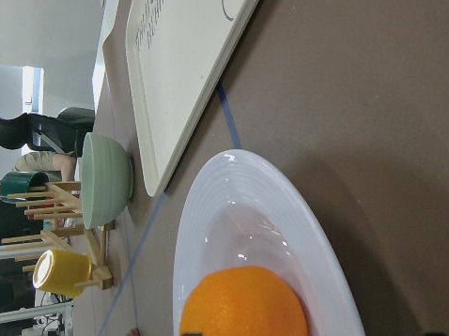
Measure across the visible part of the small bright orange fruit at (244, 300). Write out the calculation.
Real span: about 6.2 cm
Opposite edges: (186, 300), (300, 300)
Span in the image = 300 - 186 = 114 px
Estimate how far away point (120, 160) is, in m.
0.587
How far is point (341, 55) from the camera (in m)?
0.212
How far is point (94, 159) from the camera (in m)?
0.566
